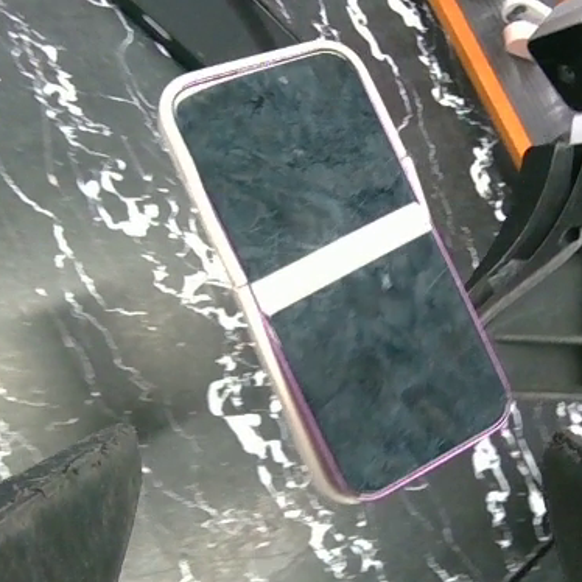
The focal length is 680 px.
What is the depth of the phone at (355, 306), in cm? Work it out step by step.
True span ≈ 14.8 cm
Edges: (248, 58), (426, 471)
Span in pixels = √((426 − 248)² + (471 − 58)²) = 450 px
Depth = focal length × true span / span in pixels = 680 × 14.8 / 450 = 22.4 cm
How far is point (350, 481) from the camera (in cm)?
21.4
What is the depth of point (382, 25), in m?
0.515
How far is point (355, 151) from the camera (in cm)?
22.9
